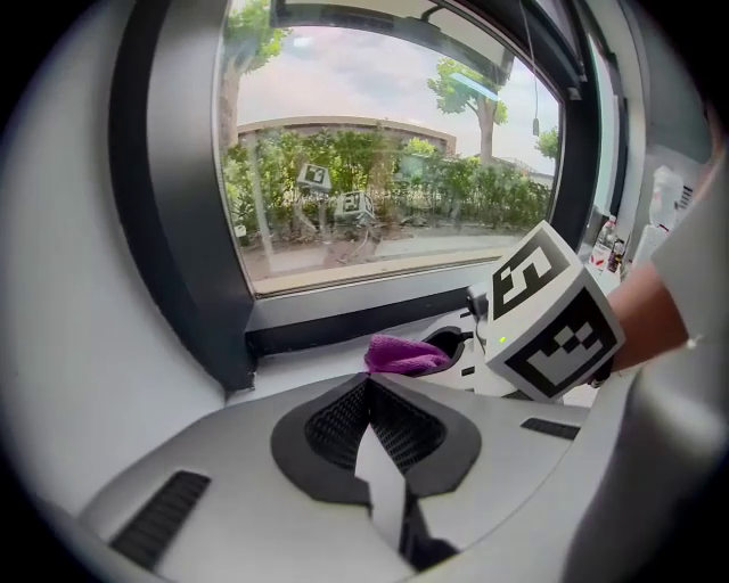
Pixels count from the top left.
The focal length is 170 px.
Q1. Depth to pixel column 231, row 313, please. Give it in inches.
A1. About 6.5 inches

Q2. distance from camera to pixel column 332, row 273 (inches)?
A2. About 11.7 inches

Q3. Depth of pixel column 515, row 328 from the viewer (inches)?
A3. About 2.4 inches

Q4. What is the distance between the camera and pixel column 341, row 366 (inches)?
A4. About 8.5 inches

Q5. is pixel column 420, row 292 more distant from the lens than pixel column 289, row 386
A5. Yes

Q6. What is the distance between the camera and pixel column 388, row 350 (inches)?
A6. About 6.3 inches

